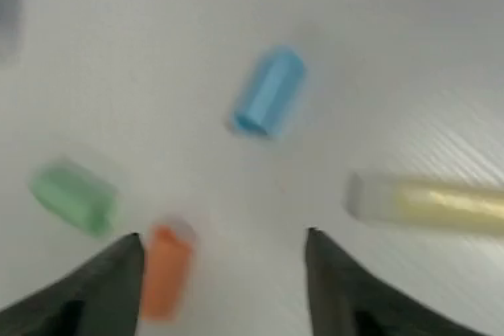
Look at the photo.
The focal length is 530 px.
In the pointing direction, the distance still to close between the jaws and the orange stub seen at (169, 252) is 5.2 cm.
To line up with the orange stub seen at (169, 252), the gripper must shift left.
